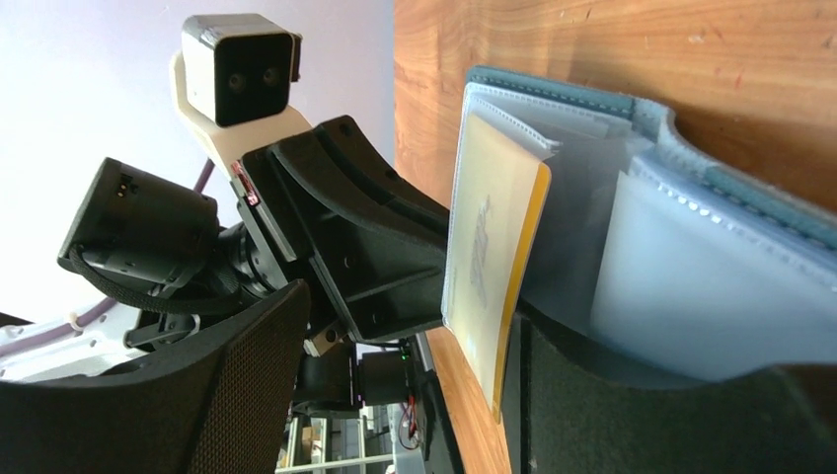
Seen from the wrist camera, the wallet is offset from the fingertips by 5.8cm to the right.
The distance from the camera to the wallet is 8.6cm.
